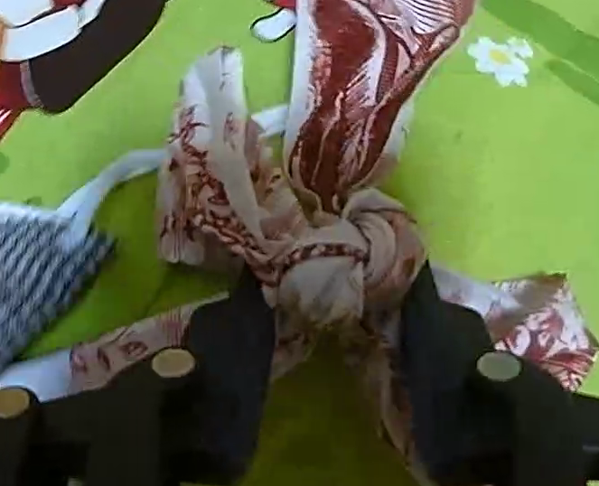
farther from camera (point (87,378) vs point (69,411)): Point (87,378)
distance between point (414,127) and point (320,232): 5.7cm
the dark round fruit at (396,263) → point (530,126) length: Dark round fruit not visible
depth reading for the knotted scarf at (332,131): 12.2cm
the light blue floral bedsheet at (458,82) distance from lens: No light blue floral bedsheet in view
